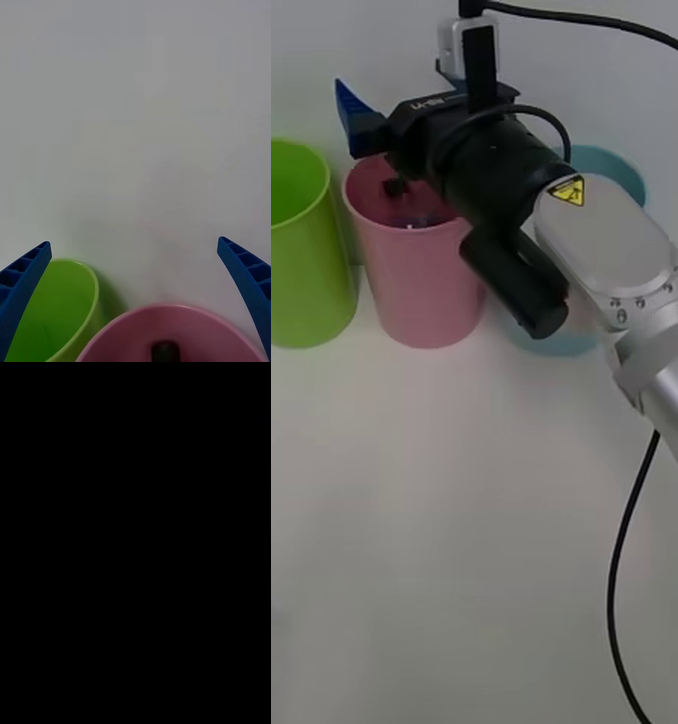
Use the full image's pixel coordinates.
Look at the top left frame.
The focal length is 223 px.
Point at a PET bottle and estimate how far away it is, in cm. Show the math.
Pixel: (166, 352)
Opposite edges: (151, 351), (179, 351)
Size in pixels = 179 − 151 = 28 px
Physical size ≈ 3.1 cm
Distance from the camera = focal length × physical size / size in pixels = 223 × 3.1 / 28 = 24.7 cm
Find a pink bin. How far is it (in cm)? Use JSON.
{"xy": [169, 312], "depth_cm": 23.0}
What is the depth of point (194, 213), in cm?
19.7
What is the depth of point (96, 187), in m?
0.257
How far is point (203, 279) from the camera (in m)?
0.216
